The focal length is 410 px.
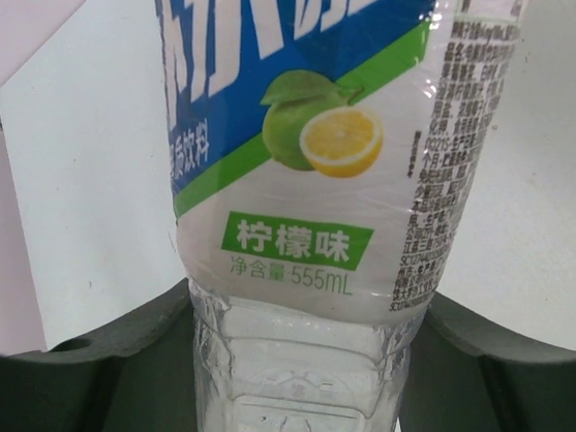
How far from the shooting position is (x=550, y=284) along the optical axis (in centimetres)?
27.6

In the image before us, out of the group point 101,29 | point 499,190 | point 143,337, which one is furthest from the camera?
point 101,29

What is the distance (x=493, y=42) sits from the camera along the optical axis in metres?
0.06

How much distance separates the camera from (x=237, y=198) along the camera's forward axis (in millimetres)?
76

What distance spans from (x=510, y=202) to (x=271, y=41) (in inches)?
11.36

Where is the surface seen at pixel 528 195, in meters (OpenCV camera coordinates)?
(0.179, -0.015, 0.289)

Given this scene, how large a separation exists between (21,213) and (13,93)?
19.3cm

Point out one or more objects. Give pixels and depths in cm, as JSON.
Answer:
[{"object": "bottle", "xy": [315, 156], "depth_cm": 6.9}]

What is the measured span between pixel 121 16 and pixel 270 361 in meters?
0.57

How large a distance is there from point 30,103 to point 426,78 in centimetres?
69.5

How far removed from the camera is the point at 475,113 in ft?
0.22

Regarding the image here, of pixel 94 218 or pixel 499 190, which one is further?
pixel 94 218

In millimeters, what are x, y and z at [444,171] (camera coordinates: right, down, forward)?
(27, -8, 69)

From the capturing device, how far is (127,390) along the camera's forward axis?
6.8 cm

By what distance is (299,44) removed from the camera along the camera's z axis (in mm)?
62

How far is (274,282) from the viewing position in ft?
0.27

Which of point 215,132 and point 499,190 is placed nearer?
point 215,132

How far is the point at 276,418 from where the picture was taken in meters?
0.10
